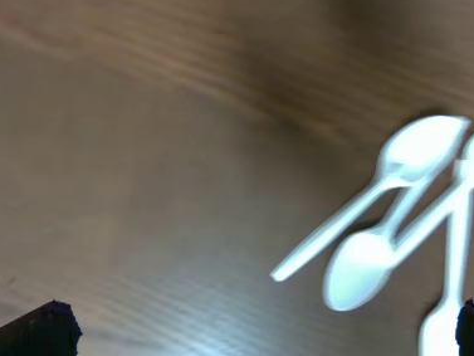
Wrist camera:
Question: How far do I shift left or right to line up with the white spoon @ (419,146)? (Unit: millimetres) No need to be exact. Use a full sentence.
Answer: The horizontal offset in the image from the tool tip to the white spoon @ (419,146) is 116 mm right.

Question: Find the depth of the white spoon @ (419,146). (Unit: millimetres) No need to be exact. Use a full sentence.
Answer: Along the camera's viewing axis, the white spoon @ (419,146) is 298 mm out.

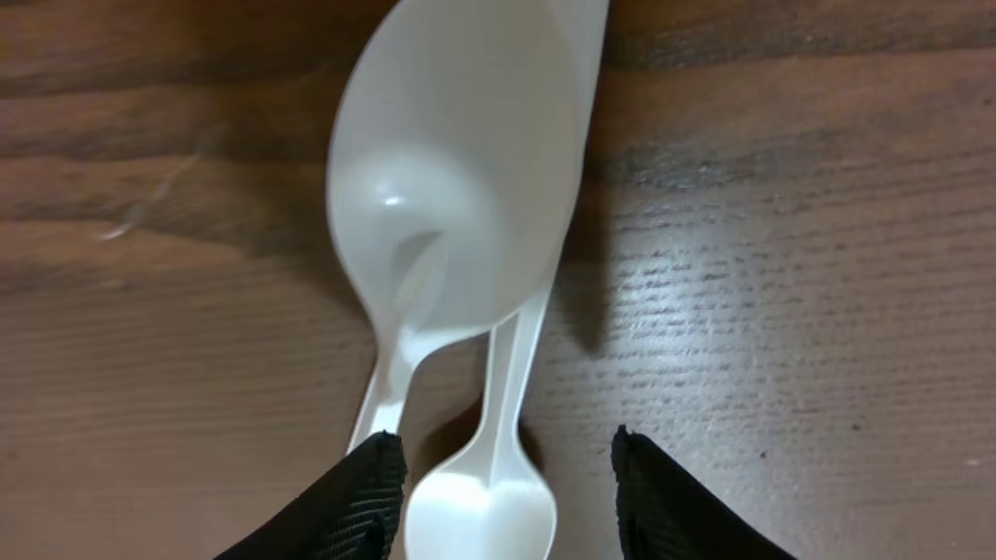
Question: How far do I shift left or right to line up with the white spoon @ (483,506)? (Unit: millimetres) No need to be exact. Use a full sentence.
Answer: The horizontal offset in the image from the tool tip to the white spoon @ (483,506) is 3 mm left.

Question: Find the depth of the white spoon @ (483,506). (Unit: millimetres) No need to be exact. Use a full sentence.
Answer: Along the camera's viewing axis, the white spoon @ (483,506) is 121 mm out.

